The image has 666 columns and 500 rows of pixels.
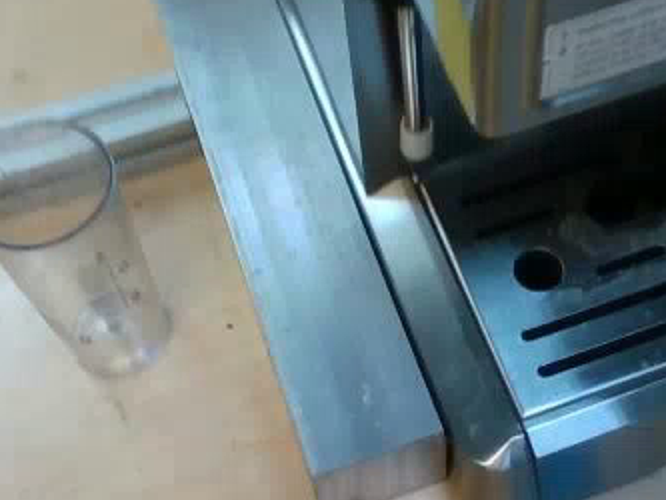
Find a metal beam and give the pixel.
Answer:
[273, 189]

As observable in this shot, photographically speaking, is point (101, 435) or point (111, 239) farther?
point (101, 435)

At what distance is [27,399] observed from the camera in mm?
515

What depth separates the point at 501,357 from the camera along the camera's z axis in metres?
0.440

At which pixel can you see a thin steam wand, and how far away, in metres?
(411,71), 0.419 metres

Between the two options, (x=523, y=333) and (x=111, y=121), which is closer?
(x=523, y=333)

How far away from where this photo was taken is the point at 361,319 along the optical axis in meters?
0.459

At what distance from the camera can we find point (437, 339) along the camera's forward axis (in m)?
0.451

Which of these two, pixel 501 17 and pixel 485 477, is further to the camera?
pixel 485 477

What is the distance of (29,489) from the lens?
0.495 meters

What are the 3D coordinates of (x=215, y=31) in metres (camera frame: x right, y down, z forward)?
(-0.051, -0.095, 0.537)

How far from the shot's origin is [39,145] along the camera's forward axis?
0.445m

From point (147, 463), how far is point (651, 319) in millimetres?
208

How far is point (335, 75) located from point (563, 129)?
0.095 m

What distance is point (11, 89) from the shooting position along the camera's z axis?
23.43 inches

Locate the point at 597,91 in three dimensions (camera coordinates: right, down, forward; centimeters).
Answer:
(6.1, -3.7, 27.7)

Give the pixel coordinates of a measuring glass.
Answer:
[61, 251]

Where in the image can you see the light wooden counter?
(31,427)

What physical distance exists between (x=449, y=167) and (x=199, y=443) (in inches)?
5.92

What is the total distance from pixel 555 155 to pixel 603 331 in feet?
0.263

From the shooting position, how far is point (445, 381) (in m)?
0.442
